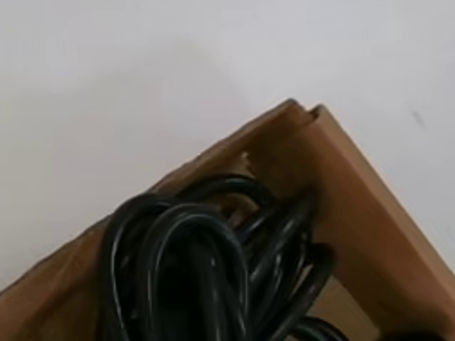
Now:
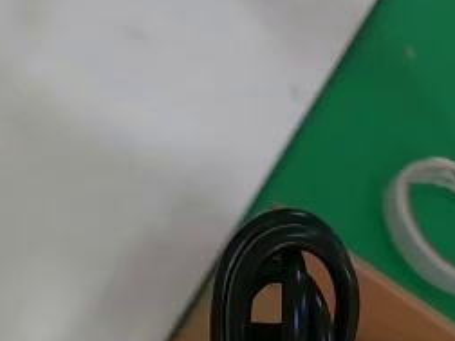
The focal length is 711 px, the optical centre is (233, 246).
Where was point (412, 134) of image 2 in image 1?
out of view
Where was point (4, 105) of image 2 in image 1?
out of view
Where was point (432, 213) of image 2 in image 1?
out of view
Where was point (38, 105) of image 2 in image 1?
out of view
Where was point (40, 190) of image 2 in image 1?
out of view
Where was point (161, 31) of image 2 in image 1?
out of view
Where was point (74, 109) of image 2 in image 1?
out of view
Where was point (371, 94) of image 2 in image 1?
out of view
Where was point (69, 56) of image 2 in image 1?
out of view
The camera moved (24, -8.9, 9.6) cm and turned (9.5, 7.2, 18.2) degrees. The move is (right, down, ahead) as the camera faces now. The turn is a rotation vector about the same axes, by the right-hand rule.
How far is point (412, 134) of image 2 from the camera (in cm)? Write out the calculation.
Match in image 1: out of view, so can't triangulate
Depth ≈ 47.5 cm
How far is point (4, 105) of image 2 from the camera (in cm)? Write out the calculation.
Match in image 1: out of view, so can't triangulate
Depth ≈ 35.7 cm
